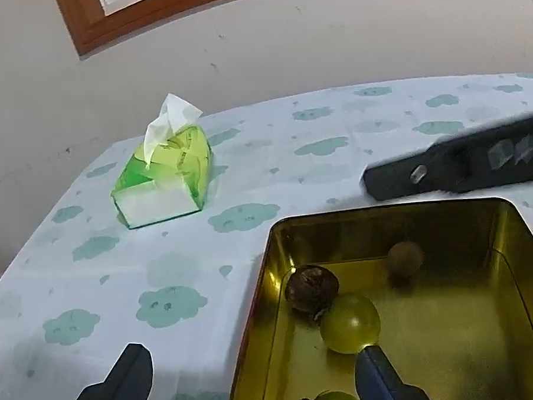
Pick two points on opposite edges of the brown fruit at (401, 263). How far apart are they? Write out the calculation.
Real size: about 2.8 cm
Endpoints: (395, 277), (413, 241)
Size in pixels = sqrt((413 - 395)^2 + (277 - 241)^2) = 40 px
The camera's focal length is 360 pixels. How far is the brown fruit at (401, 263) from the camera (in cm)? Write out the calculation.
Depth = focal length * real size / size in pixels = 360 * 2.8 / 40 = 25.2 cm
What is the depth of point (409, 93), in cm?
50.6
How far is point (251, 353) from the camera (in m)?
0.189
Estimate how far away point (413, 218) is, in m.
0.231
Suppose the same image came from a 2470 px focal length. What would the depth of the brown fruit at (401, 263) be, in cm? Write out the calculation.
Depth = focal length * real size / size in pixels = 2470 * 2.8 / 40 = 172.9 cm
